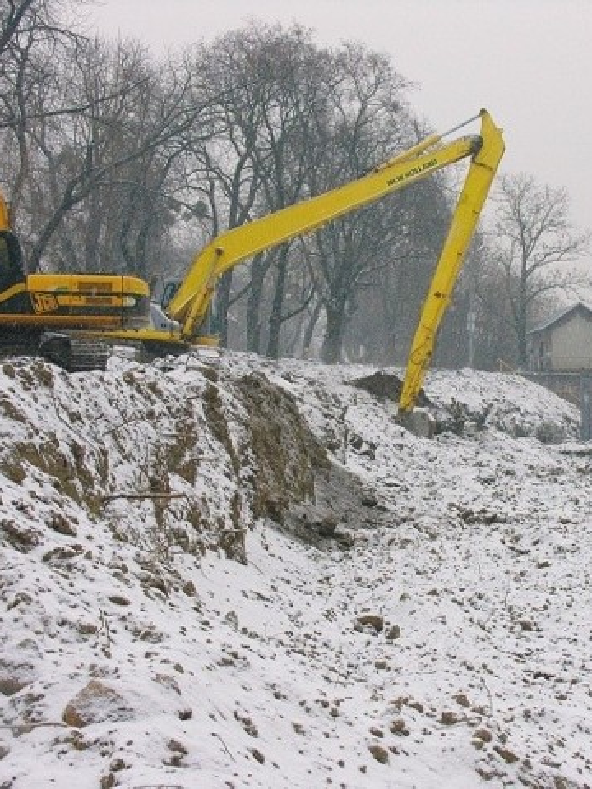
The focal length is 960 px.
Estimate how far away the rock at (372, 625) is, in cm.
998.4
